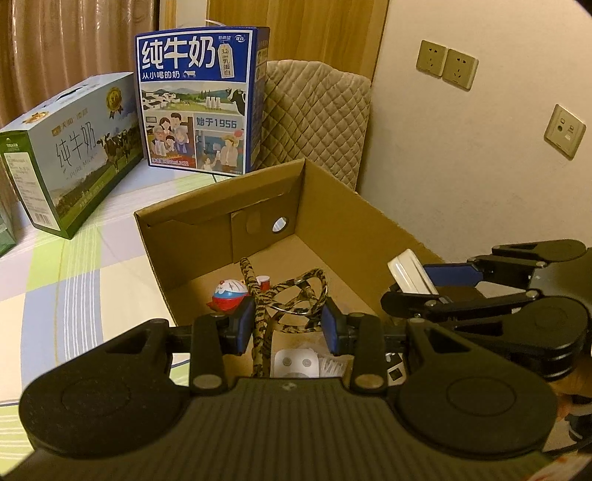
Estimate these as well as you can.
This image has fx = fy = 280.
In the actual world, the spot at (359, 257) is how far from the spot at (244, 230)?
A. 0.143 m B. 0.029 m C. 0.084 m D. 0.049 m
A.

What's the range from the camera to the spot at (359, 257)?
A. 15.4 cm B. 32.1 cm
B.

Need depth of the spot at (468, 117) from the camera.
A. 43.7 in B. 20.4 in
B.

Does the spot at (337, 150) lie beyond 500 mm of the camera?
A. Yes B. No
A.

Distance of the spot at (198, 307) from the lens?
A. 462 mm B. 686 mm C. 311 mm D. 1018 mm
C.

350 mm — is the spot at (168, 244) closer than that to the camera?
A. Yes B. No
A.

